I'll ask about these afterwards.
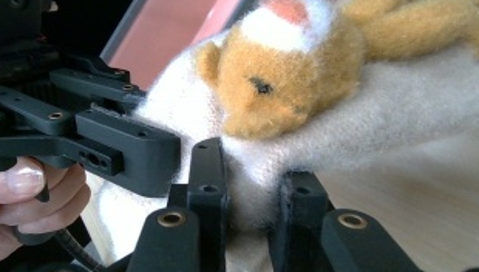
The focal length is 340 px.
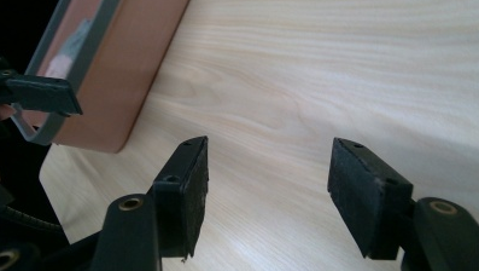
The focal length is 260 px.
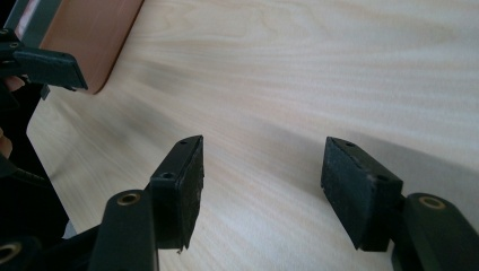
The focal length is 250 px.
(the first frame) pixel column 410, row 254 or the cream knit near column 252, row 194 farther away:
pixel column 410, row 254
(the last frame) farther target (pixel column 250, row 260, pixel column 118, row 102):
pixel column 118, row 102
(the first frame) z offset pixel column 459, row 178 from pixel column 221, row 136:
93 mm
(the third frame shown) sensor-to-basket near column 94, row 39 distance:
287 mm
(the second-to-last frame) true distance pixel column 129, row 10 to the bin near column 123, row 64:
58 mm
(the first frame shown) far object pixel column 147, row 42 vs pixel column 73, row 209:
pixel column 147, row 42
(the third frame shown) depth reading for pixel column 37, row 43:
247 mm
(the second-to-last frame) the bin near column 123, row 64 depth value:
298 mm
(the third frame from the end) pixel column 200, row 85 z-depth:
120 mm
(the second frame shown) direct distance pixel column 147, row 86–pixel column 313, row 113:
225 mm
